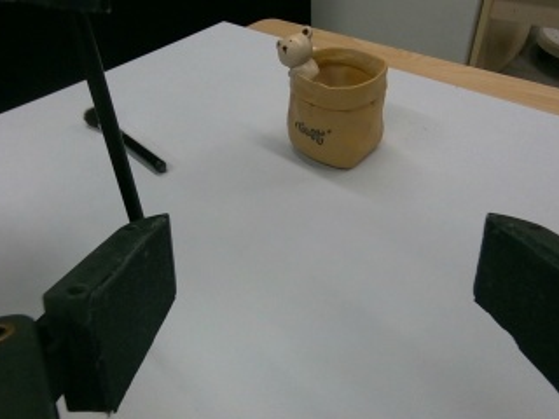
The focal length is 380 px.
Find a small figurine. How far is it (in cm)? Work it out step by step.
Pixel: (296, 48)
Endpoints: (293, 34), (300, 73)
Apparent size = √((300 − 293)² + (73 − 34)²) = 40 px
Physical size ≈ 2.9 cm
Depth = focal length × physical size / apparent size = 380 × 2.9 / 40 = 27.6 cm
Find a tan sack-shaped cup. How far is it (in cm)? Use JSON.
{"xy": [336, 100], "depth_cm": 28.3}
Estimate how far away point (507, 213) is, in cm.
27.7
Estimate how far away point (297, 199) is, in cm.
30.6
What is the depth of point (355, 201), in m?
0.299
